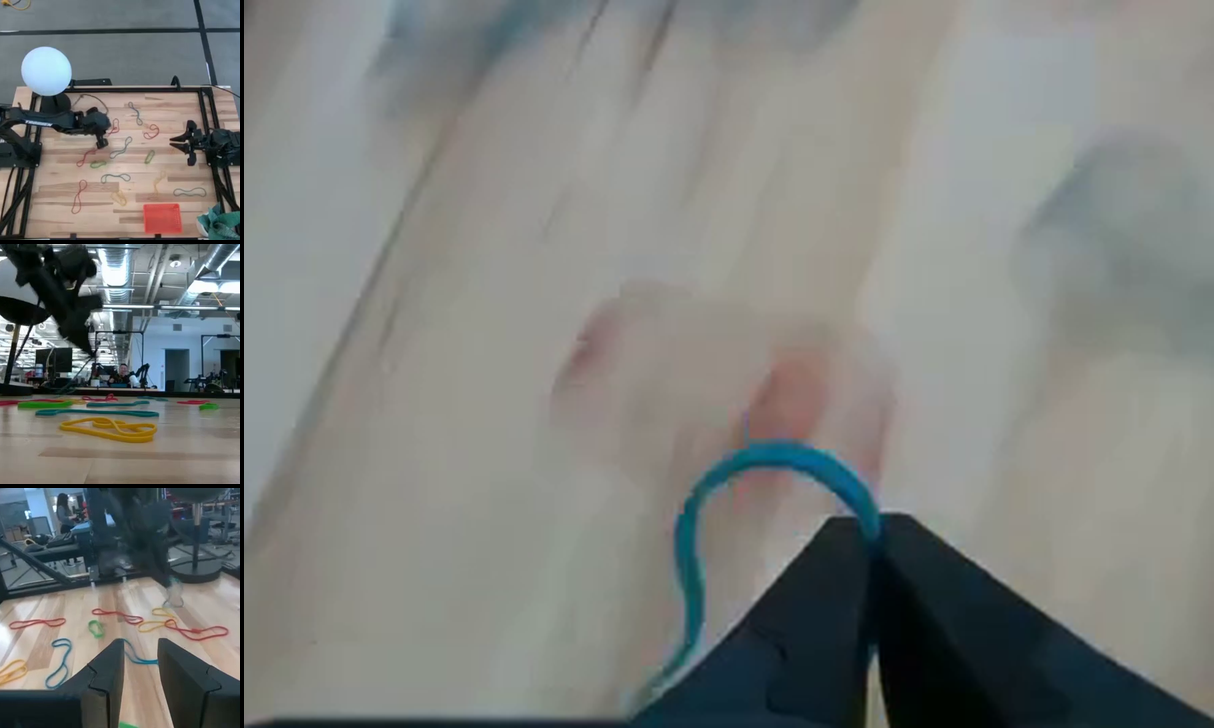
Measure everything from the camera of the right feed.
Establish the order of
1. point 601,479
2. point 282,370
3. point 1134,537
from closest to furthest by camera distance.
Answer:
1. point 1134,537
2. point 601,479
3. point 282,370

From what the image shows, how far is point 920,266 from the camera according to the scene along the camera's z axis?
214 mm

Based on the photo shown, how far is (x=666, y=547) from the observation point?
203 millimetres

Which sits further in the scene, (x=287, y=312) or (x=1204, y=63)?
(x=287, y=312)

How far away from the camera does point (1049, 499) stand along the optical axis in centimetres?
18.8

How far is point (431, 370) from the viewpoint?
23.4cm

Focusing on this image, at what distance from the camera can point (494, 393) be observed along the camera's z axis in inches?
8.95

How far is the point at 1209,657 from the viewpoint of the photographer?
170 millimetres

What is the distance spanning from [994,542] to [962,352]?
0.045 m

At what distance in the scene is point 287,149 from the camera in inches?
10.66

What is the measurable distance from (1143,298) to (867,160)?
77 millimetres

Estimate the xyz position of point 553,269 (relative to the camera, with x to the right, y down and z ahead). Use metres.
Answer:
(-0.046, -0.025, 0.237)

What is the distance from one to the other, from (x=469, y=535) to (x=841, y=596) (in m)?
0.155

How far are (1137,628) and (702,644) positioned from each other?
0.307 feet

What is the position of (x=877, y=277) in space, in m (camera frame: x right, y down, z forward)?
(0.037, -0.021, 0.216)

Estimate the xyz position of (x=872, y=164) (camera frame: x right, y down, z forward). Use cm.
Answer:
(3.7, -5.2, 22.7)

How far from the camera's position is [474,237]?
24.6cm

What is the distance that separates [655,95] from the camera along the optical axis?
24.9 centimetres

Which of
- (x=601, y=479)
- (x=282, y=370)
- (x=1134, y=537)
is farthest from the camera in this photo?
(x=282, y=370)

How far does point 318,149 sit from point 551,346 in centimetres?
10.3

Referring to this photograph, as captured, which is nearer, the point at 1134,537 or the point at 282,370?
the point at 1134,537

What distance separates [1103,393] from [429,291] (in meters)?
0.175

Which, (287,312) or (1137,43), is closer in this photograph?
(1137,43)
